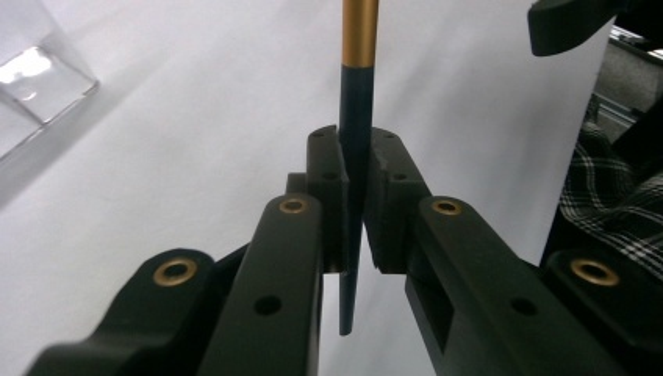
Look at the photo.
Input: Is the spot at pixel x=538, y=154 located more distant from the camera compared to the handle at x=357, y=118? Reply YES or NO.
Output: YES
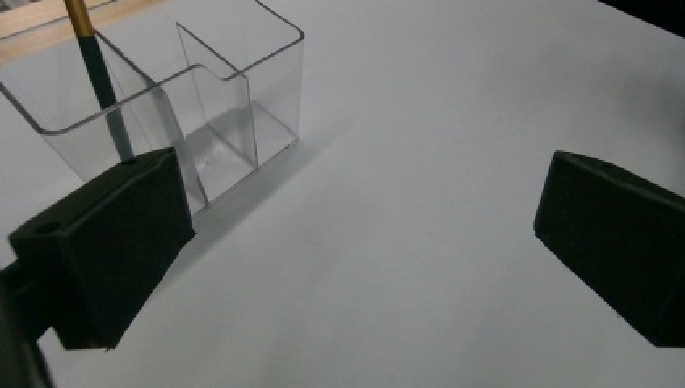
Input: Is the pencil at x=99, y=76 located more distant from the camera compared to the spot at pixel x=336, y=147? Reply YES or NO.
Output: NO
